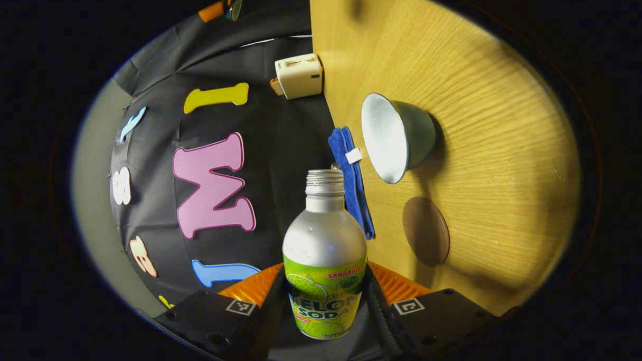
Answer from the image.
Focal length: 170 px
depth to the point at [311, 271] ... 8.8cm.
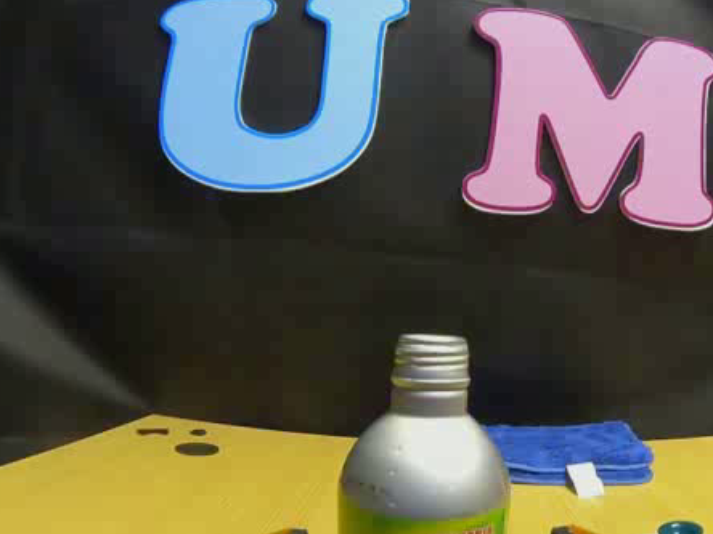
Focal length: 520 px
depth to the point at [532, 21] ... 59.4cm.
